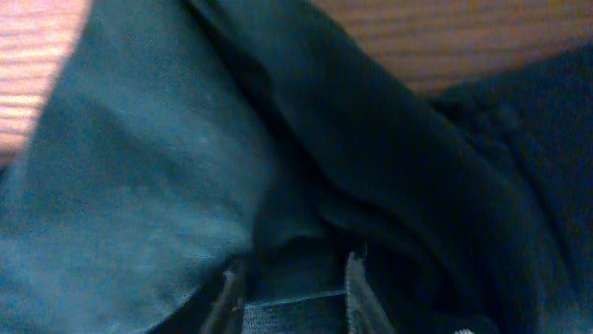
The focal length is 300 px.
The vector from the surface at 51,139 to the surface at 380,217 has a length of fifteen centimetres.
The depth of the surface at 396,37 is ten centimetres.
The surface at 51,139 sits fourteen centimetres from the camera.
